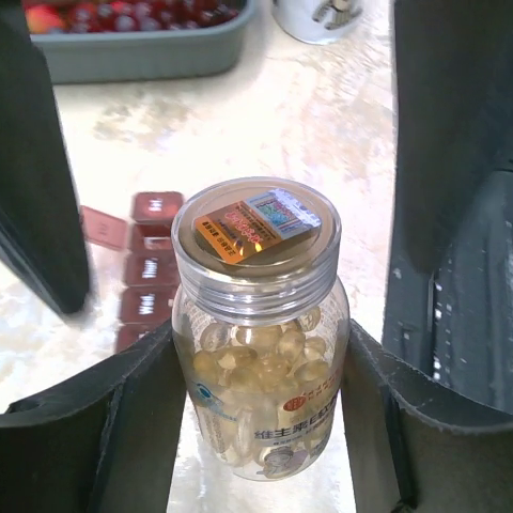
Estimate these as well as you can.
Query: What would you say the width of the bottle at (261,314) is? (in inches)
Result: 1.9 in.
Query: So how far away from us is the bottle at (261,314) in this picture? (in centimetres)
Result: 9.4 cm.
